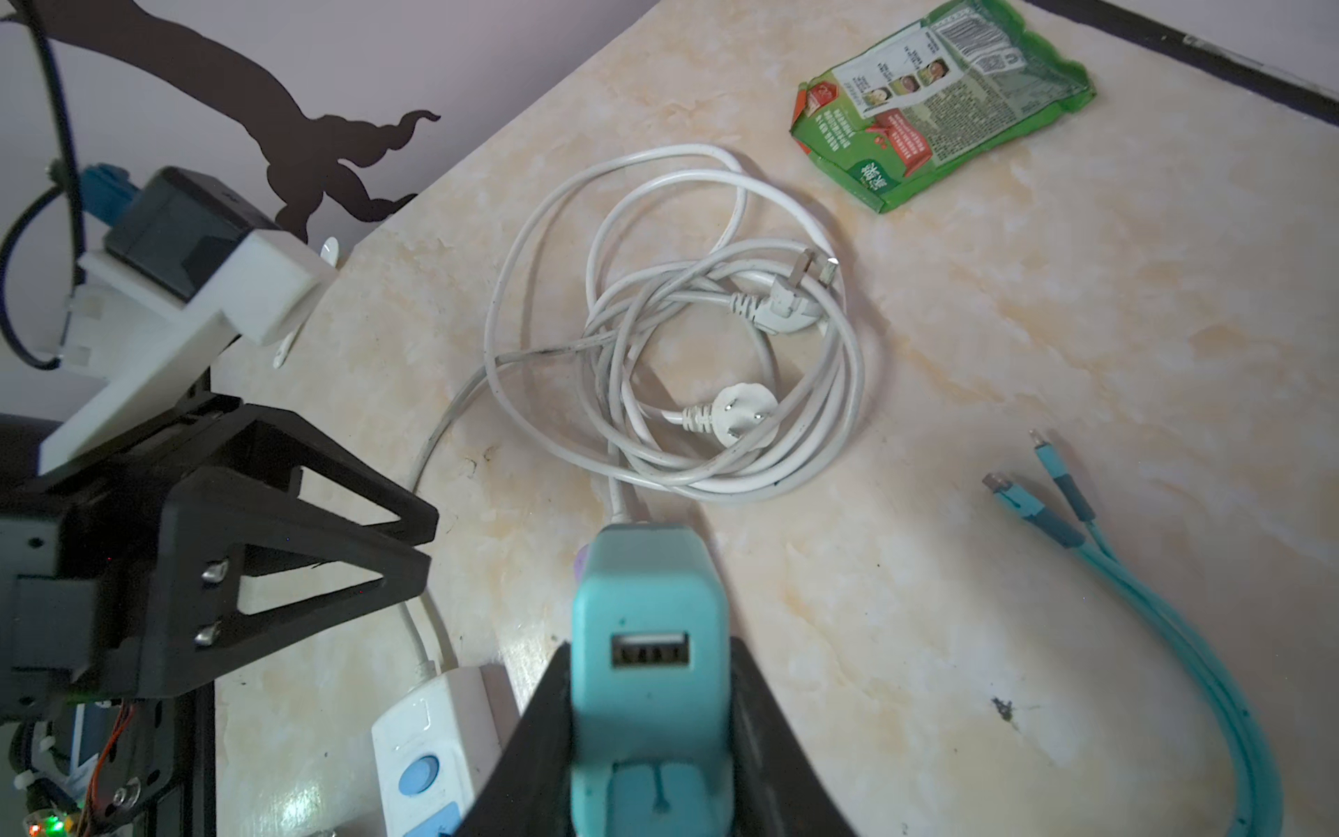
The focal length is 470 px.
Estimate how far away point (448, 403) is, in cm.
34.8
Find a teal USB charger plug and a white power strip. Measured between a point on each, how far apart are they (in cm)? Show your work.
Teal USB charger plug: pixel (647, 629), depth ≈ 7.5 cm
White power strip: pixel (427, 755), depth ≈ 22.9 cm
Offset in the image plane ≈ 16.8 cm
Depth offset = 22.9 - 7.5 = 15.4 cm
Total distance = √(offset in the image plane² + depth offset²) = √(16.8² + 15.4²) = 22.8 cm
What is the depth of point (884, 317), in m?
0.27
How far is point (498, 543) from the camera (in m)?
0.29
